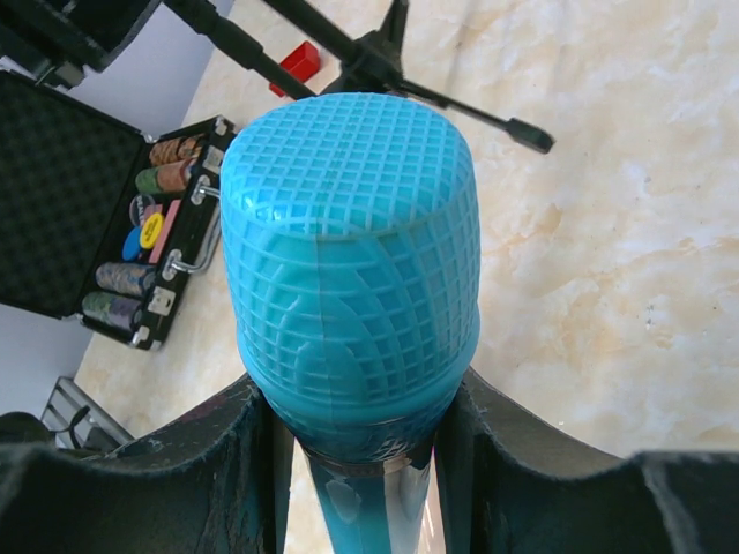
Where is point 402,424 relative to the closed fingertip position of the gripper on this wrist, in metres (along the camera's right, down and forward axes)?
(0.007, 0.005, -0.059)

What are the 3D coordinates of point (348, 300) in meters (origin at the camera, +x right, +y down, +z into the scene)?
(-0.003, 0.003, 0.071)

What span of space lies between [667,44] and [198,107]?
68.4 centimetres

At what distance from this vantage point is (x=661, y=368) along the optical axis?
0.239 m

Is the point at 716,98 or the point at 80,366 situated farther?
the point at 80,366

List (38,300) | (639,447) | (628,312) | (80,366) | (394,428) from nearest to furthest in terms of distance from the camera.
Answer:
(394,428) → (639,447) → (628,312) → (38,300) → (80,366)

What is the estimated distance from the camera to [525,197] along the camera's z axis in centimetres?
32.5

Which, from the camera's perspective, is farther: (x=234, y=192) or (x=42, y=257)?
(x=42, y=257)

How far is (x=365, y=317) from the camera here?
73mm

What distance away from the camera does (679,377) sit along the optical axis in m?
0.232

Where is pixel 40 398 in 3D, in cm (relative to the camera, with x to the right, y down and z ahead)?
(-50.4, 18.7, 76.8)

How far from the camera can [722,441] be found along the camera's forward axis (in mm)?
213

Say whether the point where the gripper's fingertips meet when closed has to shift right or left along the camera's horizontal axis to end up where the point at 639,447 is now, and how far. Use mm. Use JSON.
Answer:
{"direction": "right", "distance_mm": 129}

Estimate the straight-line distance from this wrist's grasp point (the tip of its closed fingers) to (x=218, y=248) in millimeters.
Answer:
471

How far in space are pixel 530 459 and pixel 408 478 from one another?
0.169 feet

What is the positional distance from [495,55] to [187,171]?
398 millimetres

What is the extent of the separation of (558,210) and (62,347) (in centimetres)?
77.1

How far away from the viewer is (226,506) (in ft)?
0.216

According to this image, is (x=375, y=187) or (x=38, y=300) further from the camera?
(x=38, y=300)

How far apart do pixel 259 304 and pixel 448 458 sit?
0.163 ft

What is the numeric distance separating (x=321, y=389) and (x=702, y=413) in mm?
216

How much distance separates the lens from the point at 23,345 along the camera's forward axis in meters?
0.743

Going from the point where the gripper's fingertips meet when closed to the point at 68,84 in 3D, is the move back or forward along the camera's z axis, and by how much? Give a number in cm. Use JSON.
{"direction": "forward", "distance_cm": 5.9}

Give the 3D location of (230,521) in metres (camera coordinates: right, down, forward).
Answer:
(-0.019, 0.033, 0.068)

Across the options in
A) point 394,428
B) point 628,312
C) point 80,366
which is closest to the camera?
point 394,428

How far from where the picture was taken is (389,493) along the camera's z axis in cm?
11.2

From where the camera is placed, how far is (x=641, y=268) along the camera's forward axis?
0.261m
